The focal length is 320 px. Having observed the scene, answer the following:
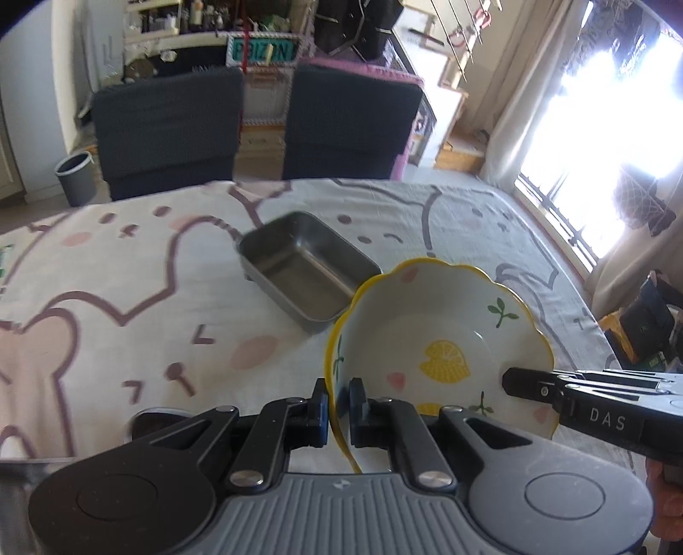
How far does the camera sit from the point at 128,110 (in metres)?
0.51

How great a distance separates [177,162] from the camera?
27.71 inches

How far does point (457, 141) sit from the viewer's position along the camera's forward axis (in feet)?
7.49

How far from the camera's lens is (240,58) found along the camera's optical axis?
1.28 meters

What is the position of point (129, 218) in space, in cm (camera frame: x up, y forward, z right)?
(13.3, 36.6, -29.8)

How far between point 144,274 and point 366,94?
2.579 feet

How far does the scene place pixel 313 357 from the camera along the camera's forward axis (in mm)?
313

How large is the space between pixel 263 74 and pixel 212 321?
1.77 m

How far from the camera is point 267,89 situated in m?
1.49

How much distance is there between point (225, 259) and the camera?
14.12 inches

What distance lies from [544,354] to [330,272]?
24.9 cm

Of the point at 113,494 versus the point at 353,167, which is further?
the point at 353,167

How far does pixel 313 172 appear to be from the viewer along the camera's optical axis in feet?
3.21

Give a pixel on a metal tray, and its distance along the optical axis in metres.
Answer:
[307,265], 0.376 metres

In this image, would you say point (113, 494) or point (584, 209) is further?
point (584, 209)

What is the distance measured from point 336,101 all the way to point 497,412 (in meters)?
0.89

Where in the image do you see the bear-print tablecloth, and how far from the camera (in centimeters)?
(128, 278), 31.4 centimeters

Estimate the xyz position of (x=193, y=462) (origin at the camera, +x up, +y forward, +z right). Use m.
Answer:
(-0.034, 0.062, -0.034)
